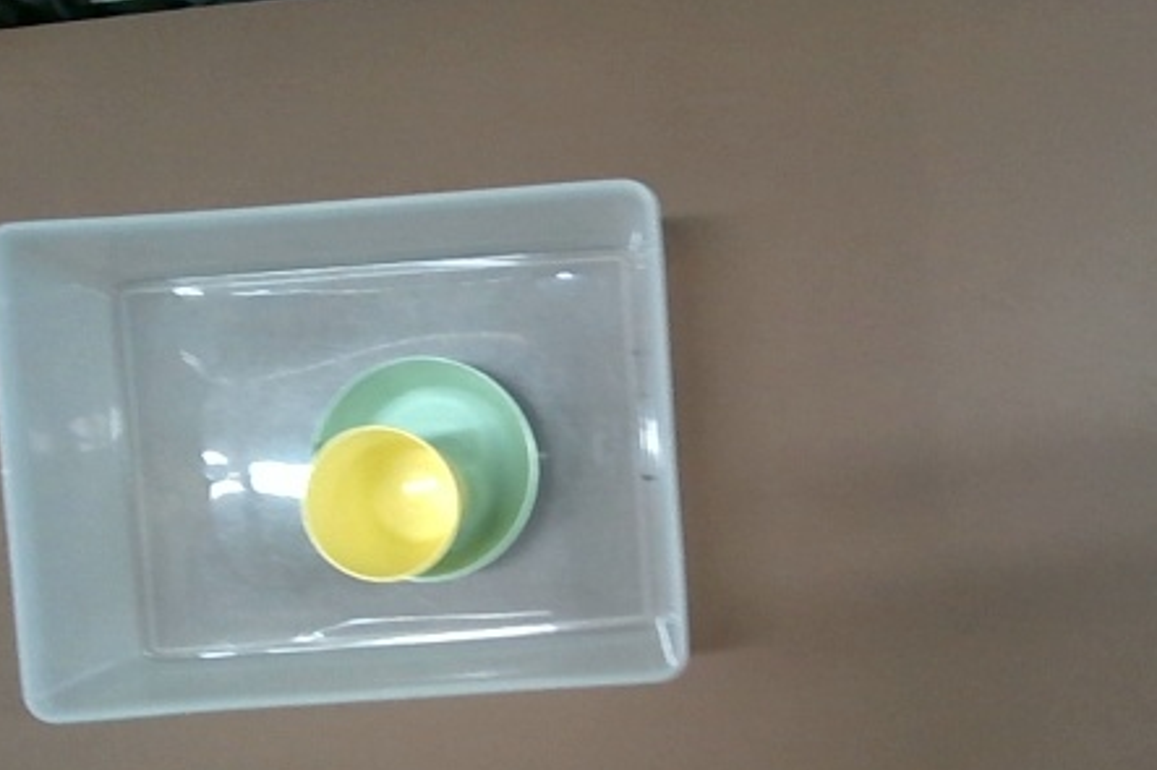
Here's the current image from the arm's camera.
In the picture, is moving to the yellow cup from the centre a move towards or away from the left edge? Towards.
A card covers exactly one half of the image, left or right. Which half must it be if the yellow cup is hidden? Left.
